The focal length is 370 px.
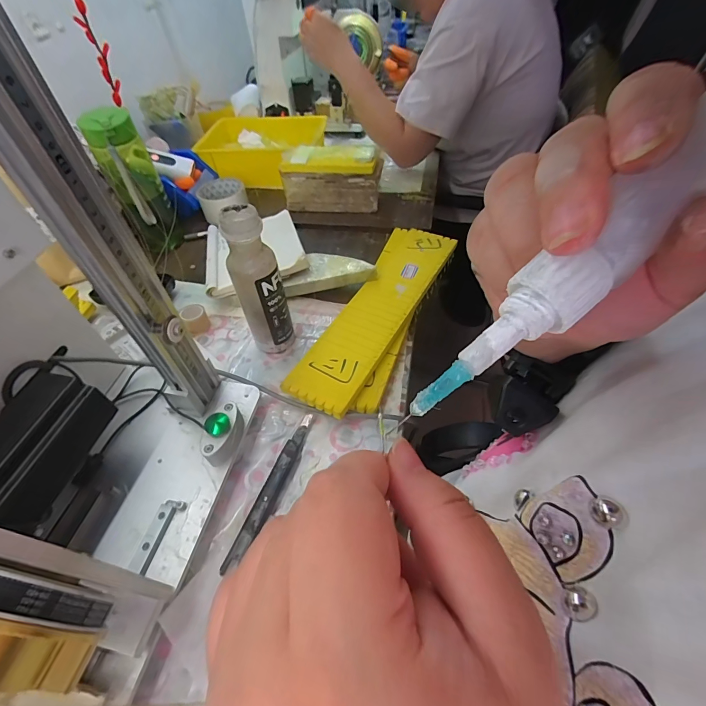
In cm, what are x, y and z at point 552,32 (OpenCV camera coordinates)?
(34.9, -56.0, 64.1)

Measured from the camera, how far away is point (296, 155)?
603mm

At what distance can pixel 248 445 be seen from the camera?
1.278ft

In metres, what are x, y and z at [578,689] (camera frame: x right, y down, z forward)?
(0.087, 0.130, 0.141)

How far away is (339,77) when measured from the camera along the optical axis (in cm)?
66.5

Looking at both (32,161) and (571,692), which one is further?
(32,161)

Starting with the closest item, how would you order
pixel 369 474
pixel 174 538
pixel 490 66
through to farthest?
pixel 369 474
pixel 174 538
pixel 490 66

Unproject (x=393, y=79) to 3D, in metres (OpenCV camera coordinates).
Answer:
(0.092, -0.612, 0.821)

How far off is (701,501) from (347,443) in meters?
0.285

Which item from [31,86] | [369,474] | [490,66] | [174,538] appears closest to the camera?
[369,474]

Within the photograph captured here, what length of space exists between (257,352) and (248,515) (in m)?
0.202

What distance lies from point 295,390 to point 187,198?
446 millimetres

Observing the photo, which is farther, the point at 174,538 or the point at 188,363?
the point at 188,363

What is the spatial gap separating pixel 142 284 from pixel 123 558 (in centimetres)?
22.8

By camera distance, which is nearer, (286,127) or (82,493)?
(82,493)

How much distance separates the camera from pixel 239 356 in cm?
46.7

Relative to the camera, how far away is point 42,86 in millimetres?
194

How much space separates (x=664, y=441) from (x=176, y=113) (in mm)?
866

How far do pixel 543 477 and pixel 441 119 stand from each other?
0.706 meters

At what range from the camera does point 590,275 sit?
0.096 meters

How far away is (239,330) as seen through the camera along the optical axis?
0.495 meters

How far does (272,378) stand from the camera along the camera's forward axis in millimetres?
439

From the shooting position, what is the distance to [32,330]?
1.118ft
